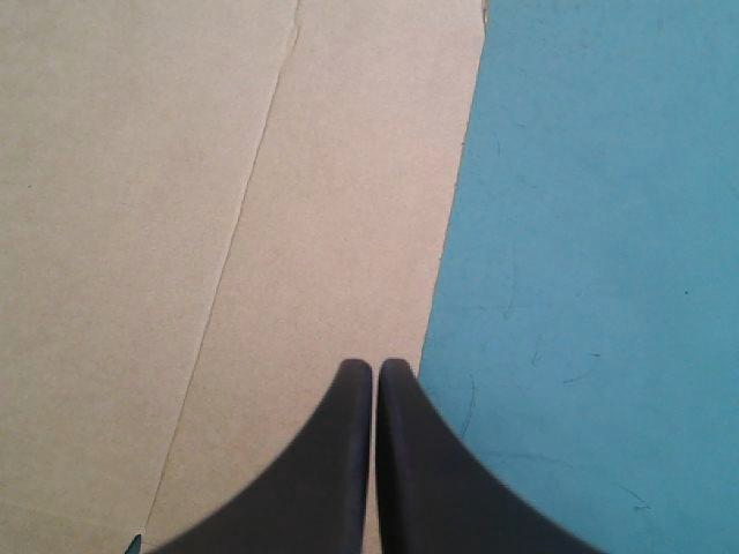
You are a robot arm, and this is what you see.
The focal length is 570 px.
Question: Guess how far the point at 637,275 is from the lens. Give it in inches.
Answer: about 11 inches

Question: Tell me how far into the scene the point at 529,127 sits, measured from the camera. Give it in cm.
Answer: about 29 centimeters

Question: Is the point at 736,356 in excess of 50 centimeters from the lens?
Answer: no

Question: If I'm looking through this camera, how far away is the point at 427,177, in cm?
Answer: about 28 centimeters

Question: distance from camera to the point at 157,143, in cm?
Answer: about 28 centimeters

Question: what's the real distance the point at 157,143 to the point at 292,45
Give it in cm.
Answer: about 8 centimeters

